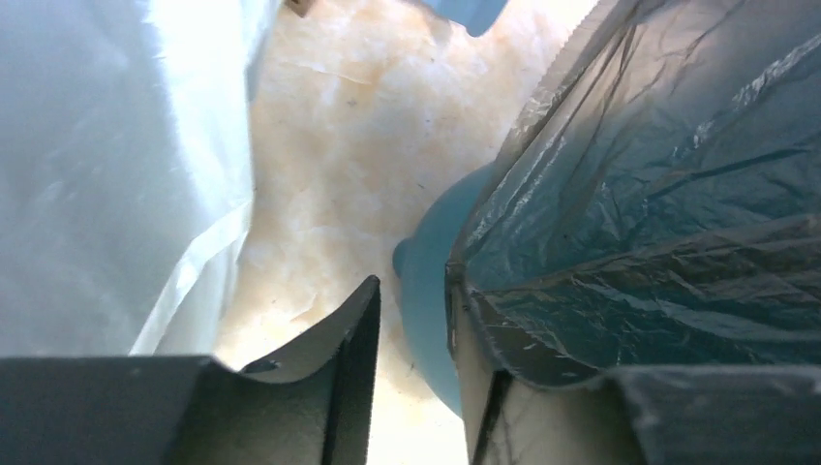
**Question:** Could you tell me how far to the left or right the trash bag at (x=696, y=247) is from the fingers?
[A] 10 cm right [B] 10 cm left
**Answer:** A

